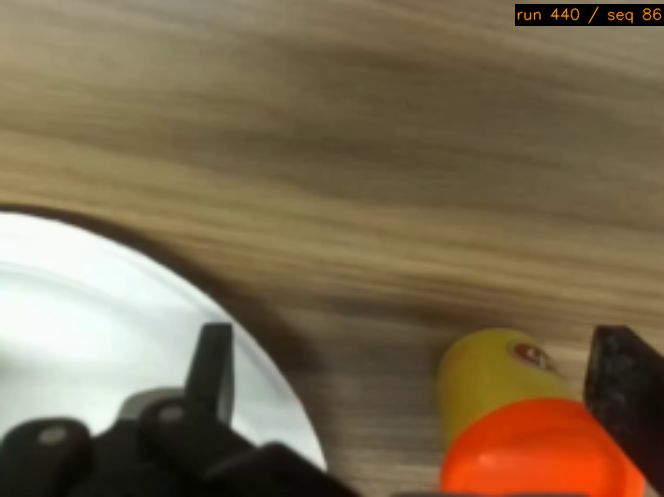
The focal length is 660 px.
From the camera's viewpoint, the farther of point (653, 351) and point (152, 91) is point (152, 91).
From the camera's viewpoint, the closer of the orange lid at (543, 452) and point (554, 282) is the orange lid at (543, 452).
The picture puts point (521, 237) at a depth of 0.21 metres.
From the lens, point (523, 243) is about 0.21 metres away.
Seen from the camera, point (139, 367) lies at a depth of 0.22 metres.
